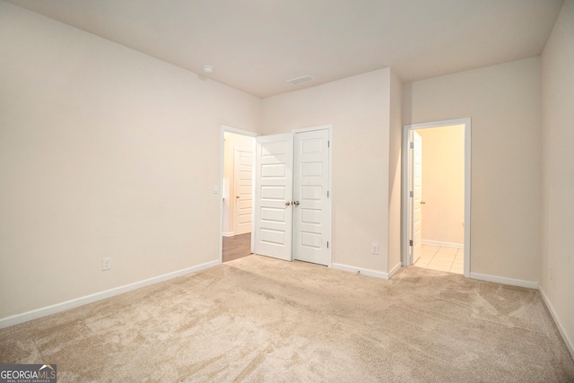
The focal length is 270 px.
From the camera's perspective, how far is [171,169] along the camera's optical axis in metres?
3.59

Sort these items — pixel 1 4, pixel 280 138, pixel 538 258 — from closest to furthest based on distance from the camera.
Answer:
pixel 1 4 → pixel 538 258 → pixel 280 138

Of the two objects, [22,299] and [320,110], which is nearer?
[22,299]

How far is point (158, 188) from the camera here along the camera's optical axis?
136 inches

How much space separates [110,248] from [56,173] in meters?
0.94

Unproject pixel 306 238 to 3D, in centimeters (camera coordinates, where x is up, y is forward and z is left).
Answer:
(-76, 441, -31)

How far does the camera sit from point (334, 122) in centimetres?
408

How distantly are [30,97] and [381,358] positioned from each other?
3.68m

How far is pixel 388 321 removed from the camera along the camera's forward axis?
2465 millimetres

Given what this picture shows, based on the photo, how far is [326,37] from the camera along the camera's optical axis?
289 centimetres

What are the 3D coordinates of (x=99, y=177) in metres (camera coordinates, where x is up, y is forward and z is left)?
(0.15, 2.90, 2.02)

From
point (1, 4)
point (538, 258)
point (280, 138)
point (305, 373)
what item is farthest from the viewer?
point (280, 138)

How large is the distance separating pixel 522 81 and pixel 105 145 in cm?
497

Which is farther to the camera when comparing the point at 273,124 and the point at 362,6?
the point at 273,124

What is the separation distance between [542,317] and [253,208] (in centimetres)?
393

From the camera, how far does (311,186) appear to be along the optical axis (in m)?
4.35

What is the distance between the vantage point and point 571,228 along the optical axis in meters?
2.09

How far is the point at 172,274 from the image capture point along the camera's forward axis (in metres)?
3.59

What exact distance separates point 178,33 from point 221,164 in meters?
1.86

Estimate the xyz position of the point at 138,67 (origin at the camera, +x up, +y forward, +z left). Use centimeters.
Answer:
(148, 323, 177)

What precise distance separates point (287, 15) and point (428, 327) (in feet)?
10.2

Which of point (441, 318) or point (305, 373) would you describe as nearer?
point (305, 373)

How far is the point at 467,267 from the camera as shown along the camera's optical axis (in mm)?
3662
